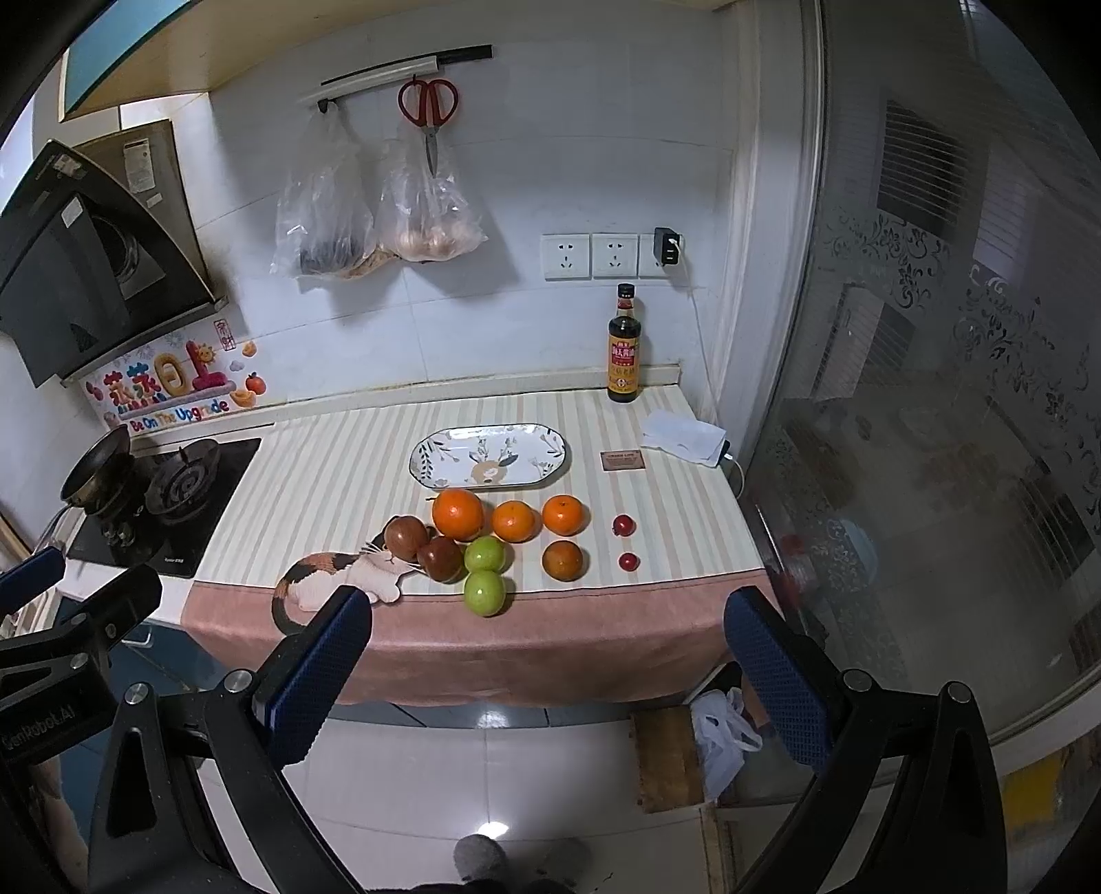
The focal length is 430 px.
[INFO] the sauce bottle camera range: 76.3 cm.
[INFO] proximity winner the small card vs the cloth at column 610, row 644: The cloth.
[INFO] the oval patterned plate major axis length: 28.0 cm.
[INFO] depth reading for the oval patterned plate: 76.8 cm.
